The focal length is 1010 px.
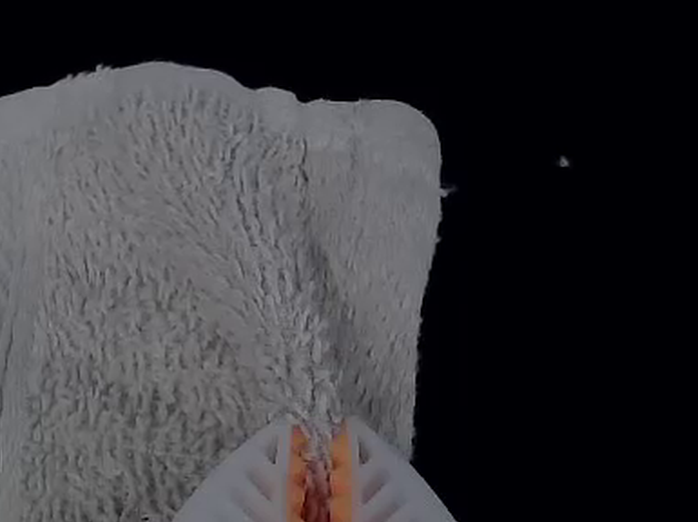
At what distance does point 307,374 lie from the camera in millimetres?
143

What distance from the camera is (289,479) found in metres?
0.119

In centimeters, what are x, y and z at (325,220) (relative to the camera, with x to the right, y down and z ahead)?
(-0.4, -0.6, 16.1)

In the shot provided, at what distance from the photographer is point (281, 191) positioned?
16.2 centimetres

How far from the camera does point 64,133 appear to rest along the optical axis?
6.64 inches

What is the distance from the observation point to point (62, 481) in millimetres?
140

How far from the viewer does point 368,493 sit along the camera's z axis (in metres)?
0.116

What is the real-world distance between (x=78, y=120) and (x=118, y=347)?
0.145 ft

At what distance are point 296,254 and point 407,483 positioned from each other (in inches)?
1.93

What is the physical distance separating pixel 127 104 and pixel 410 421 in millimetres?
73

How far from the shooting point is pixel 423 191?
0.565ft

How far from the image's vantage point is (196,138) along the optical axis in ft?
0.546

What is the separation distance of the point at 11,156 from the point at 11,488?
0.196ft

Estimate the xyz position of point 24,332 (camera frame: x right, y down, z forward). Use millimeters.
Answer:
(-51, 11, 152)

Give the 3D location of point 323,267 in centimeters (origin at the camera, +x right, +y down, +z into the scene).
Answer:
(-0.4, 0.1, 15.6)

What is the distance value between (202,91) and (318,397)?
2.44 inches

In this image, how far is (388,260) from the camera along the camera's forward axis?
159 mm

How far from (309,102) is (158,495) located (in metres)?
0.078
